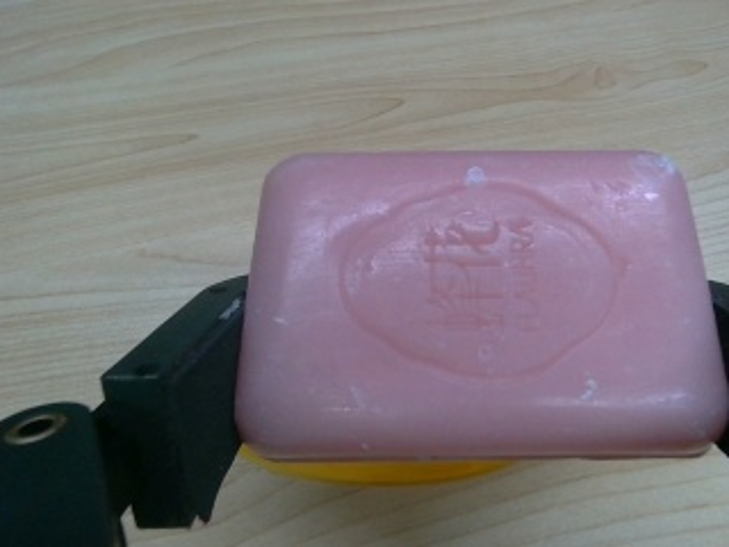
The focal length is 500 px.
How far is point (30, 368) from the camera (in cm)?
18.4
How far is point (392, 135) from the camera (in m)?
0.235
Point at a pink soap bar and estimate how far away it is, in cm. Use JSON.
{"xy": [479, 320], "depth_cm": 7.6}
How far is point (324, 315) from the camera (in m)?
0.077
